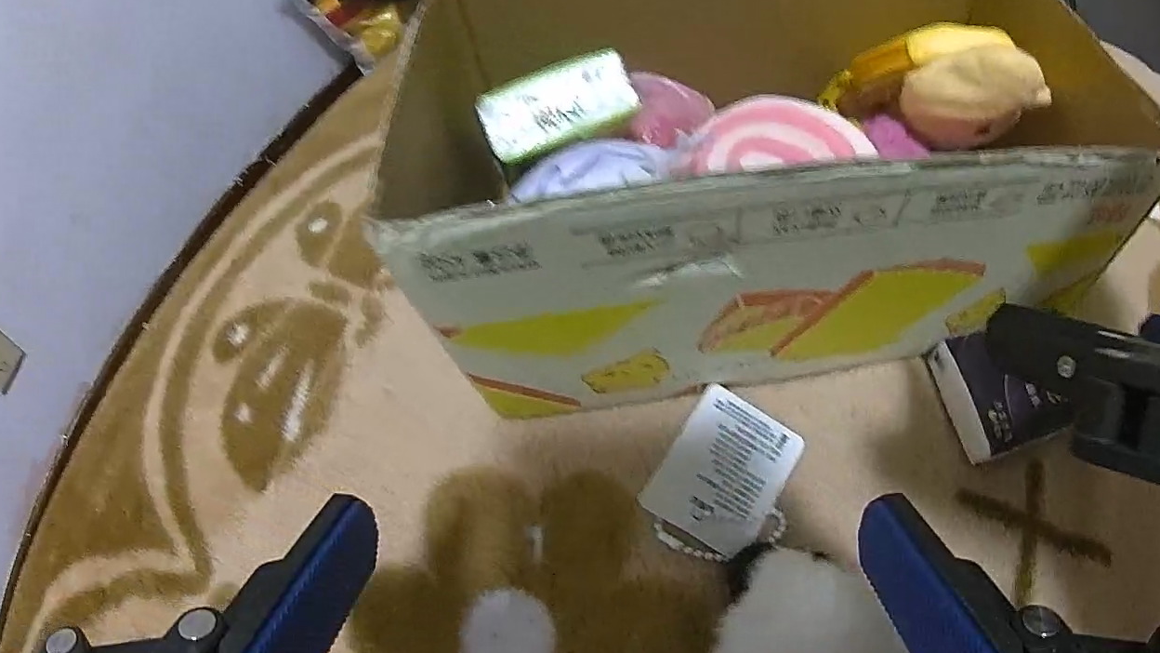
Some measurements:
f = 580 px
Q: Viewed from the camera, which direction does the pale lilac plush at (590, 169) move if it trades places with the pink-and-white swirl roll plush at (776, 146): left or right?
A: right
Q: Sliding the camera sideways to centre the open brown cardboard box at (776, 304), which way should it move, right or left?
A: right
